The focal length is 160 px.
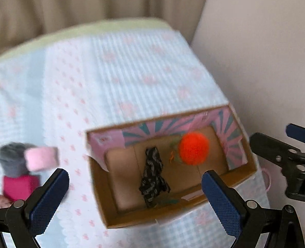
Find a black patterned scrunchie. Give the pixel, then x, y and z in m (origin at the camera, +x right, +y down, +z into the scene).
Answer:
[153,177], at (0.002, 0.101, 0.290)

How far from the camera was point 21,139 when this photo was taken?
314 millimetres

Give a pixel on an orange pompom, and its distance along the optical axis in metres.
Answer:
[193,148], 0.302 metres

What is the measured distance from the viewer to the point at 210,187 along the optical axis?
0.101 metres

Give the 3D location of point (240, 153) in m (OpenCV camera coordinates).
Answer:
(0.183, 0.058, 0.289)

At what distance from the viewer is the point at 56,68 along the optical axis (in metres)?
0.440

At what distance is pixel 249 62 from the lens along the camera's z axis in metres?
0.474

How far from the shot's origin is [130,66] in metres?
0.473

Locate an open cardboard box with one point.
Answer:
(108, 207)

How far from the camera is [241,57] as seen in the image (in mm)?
501

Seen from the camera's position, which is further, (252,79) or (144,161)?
(252,79)

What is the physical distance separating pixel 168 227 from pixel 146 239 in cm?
5.1

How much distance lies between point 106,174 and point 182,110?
0.814 feet

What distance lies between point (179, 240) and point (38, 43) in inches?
31.71

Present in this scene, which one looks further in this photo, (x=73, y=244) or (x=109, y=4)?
(x=109, y=4)

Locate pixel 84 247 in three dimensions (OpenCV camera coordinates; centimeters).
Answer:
(-13.1, 25.0, 22.6)

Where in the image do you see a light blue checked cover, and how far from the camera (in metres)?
(123, 71), 0.459 metres

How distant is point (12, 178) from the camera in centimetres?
22.3

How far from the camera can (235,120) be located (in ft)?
0.953

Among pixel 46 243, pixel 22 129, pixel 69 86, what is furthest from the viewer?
pixel 69 86

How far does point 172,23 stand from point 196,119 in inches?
21.83
